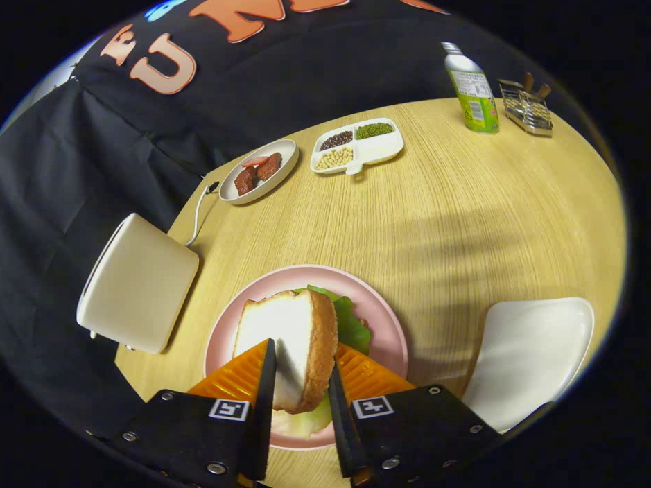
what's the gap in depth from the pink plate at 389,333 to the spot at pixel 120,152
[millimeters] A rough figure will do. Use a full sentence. The depth of the spot at pixel 120,152 exceeds that of the pink plate at 389,333 by 449 mm.
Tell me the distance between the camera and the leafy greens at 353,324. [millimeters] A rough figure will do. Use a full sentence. Measured from the camera, the leafy greens at 353,324 are 170 mm away.
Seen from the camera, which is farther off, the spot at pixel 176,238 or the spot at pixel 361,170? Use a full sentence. Looking at the spot at pixel 176,238 and the spot at pixel 361,170, the one further back is the spot at pixel 176,238.
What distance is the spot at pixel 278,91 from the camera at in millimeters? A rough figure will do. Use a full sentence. The depth at the spot at pixel 278,91 is 522 mm.
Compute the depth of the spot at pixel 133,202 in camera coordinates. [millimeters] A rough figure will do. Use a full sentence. The photo places the spot at pixel 133,202 at a depth of 740 mm.
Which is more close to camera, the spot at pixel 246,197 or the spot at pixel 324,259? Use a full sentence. Between the spot at pixel 246,197 and the spot at pixel 324,259, the one closer to the camera is the spot at pixel 324,259.
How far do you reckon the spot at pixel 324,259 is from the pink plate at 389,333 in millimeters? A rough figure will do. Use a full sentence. Between the spot at pixel 324,259 and the pink plate at 389,333, the distance is 128 mm.
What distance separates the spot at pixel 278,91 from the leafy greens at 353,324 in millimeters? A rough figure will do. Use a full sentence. Between the spot at pixel 278,91 and the leafy greens at 353,324, the distance is 709 mm.
